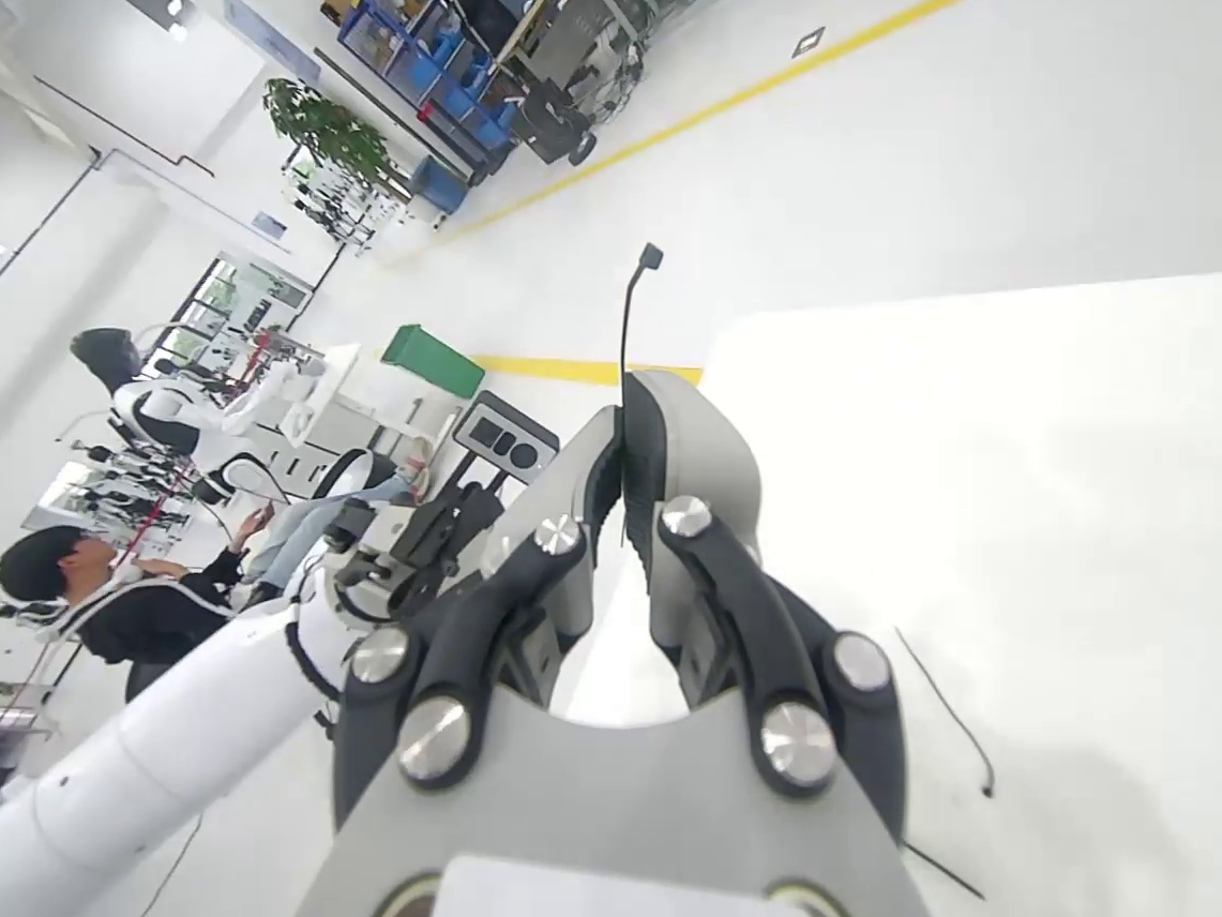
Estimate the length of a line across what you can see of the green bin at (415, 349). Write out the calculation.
Real span ≈ 49.3 cm
Edges: (392, 339), (479, 382)
Span in pixels = sqrt((479 - 392)^2 + (382 - 339)^2) = 97 px
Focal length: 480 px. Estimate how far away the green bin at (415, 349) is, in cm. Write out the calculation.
Distance = focal length * real span / span in pixels = 480 * 49.3 / 97 = 244.0 cm
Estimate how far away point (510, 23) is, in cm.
344.0
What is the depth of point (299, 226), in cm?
587.8
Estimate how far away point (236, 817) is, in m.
2.256
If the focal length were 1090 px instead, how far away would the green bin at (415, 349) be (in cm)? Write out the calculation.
Distance = focal length * real span / span in pixels = 1090 * 49.3 / 97 = 554.0 cm
